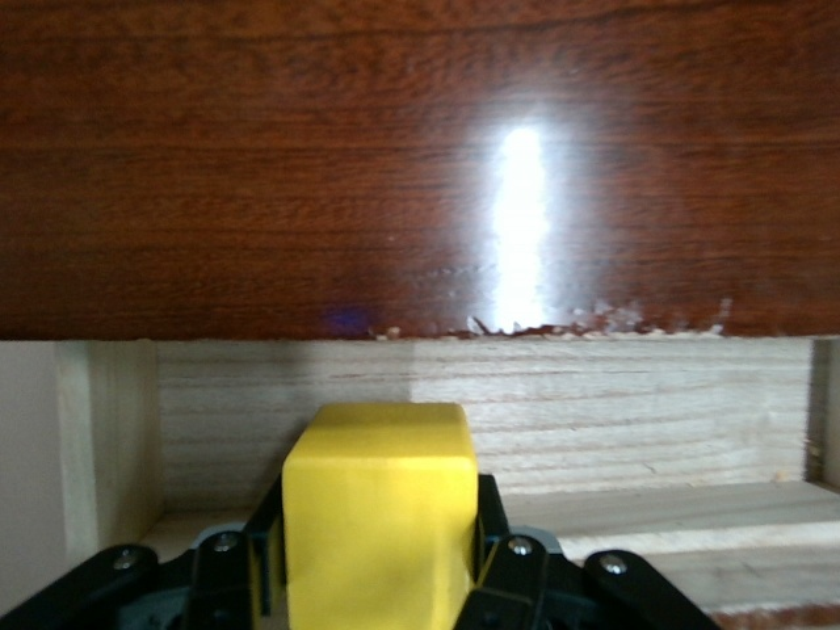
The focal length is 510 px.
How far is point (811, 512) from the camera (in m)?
0.209
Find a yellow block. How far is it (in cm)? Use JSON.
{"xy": [381, 478], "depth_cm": 12.9}
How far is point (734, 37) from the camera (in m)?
0.135
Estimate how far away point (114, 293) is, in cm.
12.0
